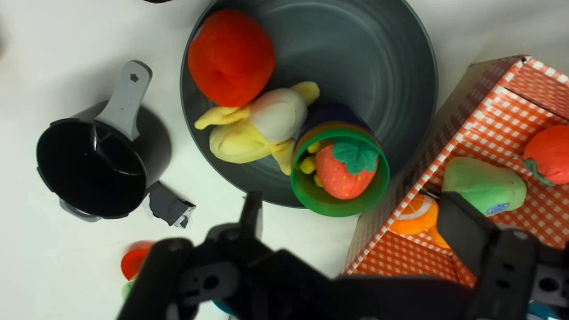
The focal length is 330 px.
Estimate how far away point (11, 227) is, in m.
0.50
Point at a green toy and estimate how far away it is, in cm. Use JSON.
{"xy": [489, 185], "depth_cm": 31.6}
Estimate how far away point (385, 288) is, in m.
0.09
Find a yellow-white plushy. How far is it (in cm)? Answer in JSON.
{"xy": [258, 127], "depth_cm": 30.2}
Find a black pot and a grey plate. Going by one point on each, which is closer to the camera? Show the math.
Black pot: pixel (103, 152), depth ≈ 40.4 cm
Grey plate: pixel (352, 45), depth ≈ 32.1 cm
Depths: 32.1 < 40.4
Closer: grey plate
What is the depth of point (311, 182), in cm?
29.7
